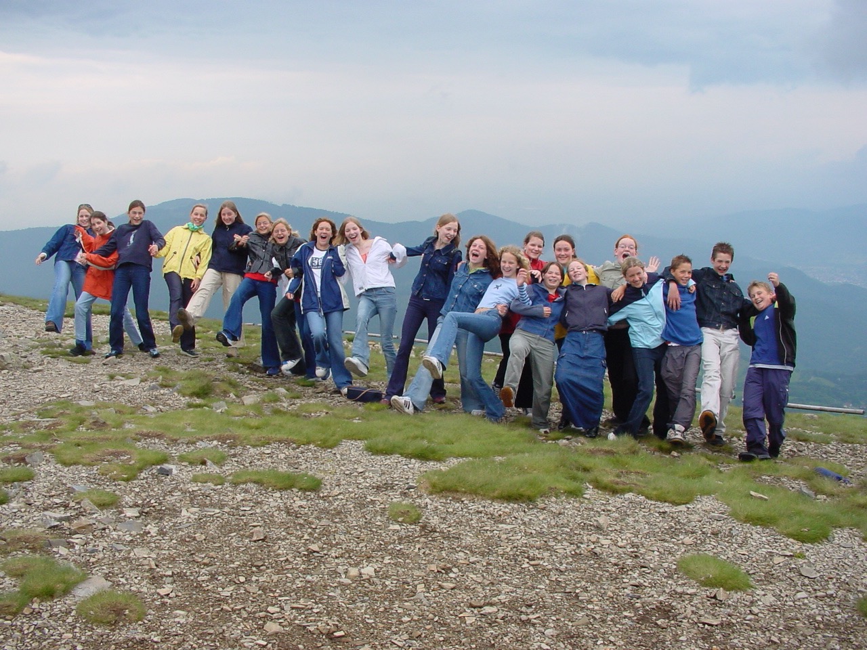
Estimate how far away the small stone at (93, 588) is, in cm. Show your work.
Edge pixels: (74, 596), (109, 581)
True span ≈ 39.1 cm
Span in the image = √((109 − 74)² + (596 − 581)²) = 38 px
Focal length ≈ 700 px
Depth = focal length × true span / span in the image = 700 × 39.1 / 38 = 720.3 cm
